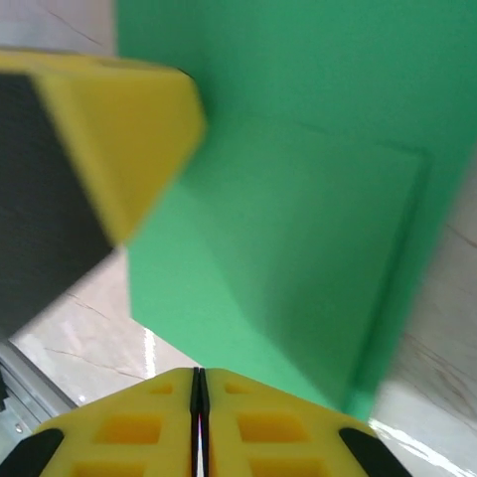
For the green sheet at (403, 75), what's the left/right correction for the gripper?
It's 0.036 m right.
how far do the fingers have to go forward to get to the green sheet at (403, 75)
Approximately 0.008 m.
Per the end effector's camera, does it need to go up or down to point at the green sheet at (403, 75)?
Camera frame says up.
